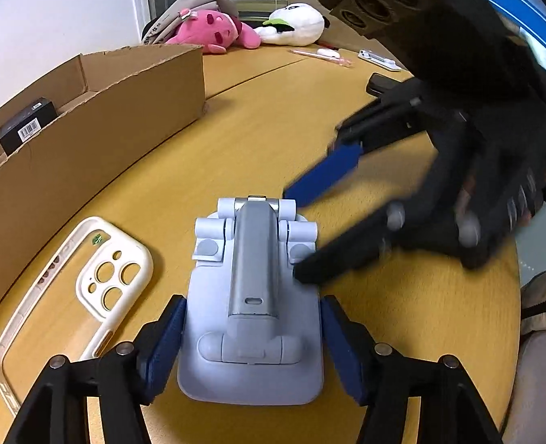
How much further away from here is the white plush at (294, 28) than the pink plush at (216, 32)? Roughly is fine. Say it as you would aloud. Three inches
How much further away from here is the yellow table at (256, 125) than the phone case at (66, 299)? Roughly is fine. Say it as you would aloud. Five inches
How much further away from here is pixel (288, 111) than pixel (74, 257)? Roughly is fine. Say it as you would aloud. Five inches
